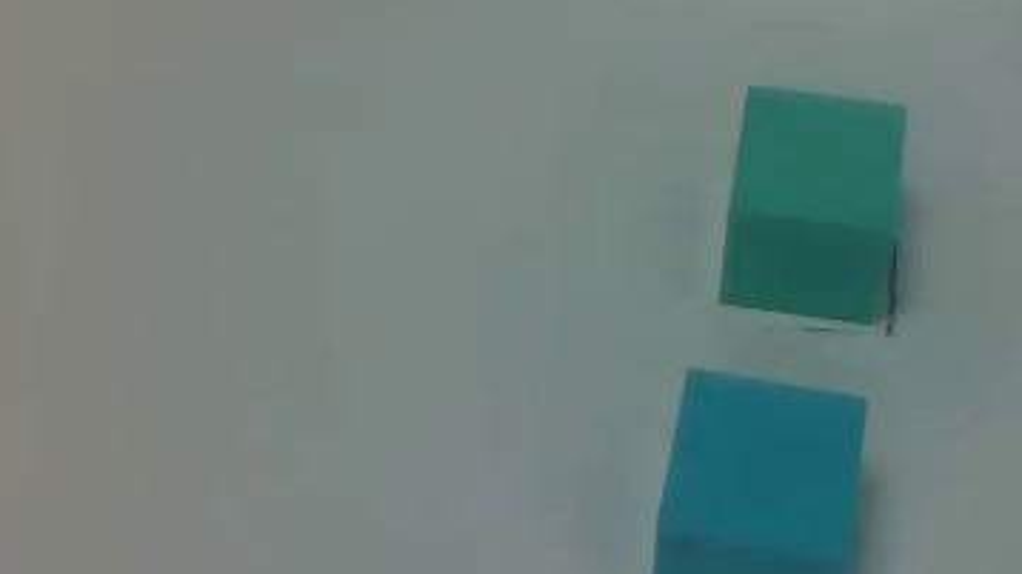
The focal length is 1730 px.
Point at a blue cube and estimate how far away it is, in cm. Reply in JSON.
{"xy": [760, 504], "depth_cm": 36.3}
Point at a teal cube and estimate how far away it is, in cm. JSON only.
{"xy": [817, 195], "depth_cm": 41.5}
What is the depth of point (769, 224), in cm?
41.5
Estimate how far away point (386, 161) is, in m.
0.470
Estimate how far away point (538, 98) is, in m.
0.488
